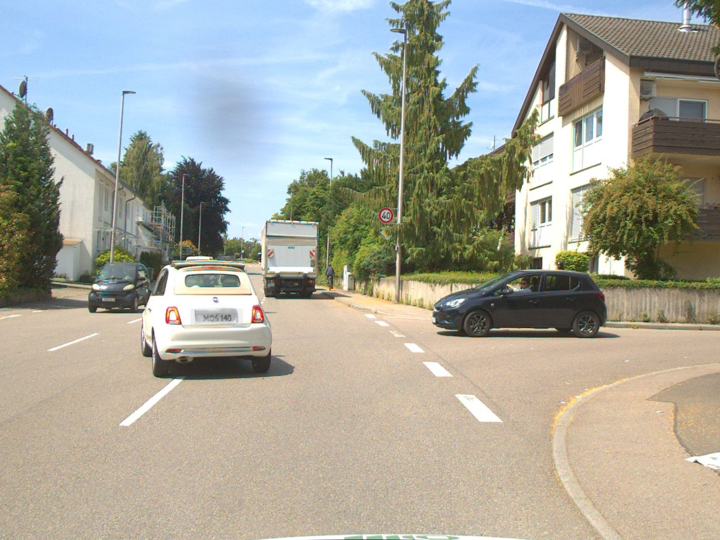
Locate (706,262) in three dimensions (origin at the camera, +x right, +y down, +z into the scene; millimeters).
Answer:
(12285, -267, 25713)

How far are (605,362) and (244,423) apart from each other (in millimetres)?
7225

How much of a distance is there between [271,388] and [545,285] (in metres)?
9.12

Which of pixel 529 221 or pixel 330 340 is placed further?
pixel 529 221

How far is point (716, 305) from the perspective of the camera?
1944cm

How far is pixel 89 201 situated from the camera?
42.5 meters

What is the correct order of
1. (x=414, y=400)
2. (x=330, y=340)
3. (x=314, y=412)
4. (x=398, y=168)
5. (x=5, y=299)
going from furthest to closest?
(x=398, y=168)
(x=5, y=299)
(x=330, y=340)
(x=414, y=400)
(x=314, y=412)

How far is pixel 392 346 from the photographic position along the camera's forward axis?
14.2 metres

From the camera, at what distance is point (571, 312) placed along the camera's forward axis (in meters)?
16.4

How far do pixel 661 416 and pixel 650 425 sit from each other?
1.38 feet

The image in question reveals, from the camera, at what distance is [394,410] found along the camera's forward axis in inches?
306

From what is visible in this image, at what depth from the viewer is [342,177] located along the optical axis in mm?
63751

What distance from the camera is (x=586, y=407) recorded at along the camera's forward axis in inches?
317

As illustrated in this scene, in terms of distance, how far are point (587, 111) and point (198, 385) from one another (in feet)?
78.0

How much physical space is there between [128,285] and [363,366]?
14539 mm

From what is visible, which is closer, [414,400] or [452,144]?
[414,400]

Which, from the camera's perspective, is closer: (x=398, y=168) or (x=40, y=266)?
(x=40, y=266)

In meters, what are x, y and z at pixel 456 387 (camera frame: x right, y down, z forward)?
(1.22, 1.43, 9.23)

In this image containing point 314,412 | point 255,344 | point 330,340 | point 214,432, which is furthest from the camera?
point 330,340

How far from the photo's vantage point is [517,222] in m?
36.9

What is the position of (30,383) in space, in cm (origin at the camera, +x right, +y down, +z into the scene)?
(-421, 138, 933)

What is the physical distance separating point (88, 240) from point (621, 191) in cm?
3138

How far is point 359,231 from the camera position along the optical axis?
41.7m
